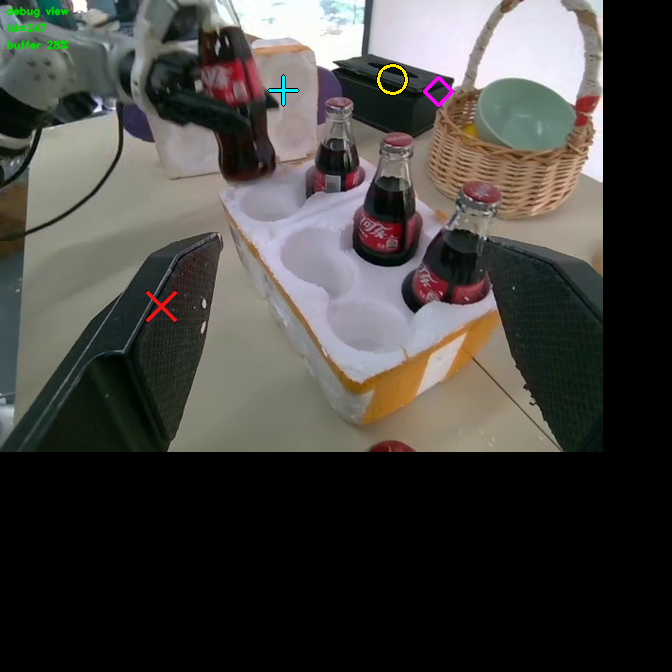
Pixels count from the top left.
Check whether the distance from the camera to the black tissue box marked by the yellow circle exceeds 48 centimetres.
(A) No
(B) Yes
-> B
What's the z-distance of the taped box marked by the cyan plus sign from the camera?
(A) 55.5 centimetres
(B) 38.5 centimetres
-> A
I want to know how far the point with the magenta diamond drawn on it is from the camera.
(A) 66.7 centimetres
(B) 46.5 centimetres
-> A
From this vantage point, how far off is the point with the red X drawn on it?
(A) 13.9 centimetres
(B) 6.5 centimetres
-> B
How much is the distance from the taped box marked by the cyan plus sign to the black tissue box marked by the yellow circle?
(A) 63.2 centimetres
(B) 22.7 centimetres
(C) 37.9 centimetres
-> B
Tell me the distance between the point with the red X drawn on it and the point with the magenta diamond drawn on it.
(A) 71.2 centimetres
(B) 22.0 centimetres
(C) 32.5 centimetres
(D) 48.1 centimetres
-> A
